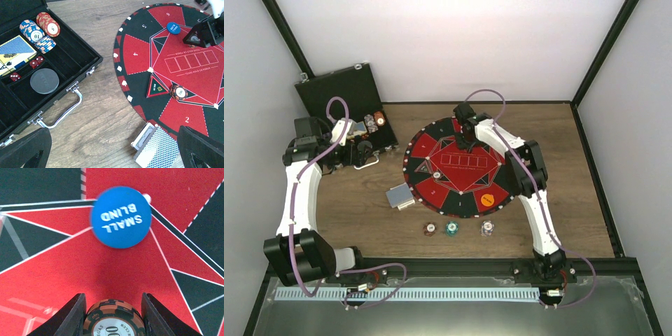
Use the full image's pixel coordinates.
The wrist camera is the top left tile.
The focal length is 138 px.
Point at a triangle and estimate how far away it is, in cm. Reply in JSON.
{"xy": [156, 88], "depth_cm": 36.0}
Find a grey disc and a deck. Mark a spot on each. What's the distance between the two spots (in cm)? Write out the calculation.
Grey disc: at (45, 80), depth: about 30.9 cm
Deck: at (155, 148), depth: about 27.3 cm
Offset across the image: about 27.7 cm
Depth offset = 30.9 - 27.3 = 3.6 cm
Straight-line distance = sqrt(offset across the image^2 + depth offset^2) = sqrt(27.7^2 + 3.6^2) = 27.9 cm
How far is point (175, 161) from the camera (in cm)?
30.9
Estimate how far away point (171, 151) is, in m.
0.276
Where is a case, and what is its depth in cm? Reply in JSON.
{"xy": [74, 68], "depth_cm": 33.6}
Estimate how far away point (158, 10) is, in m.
0.473
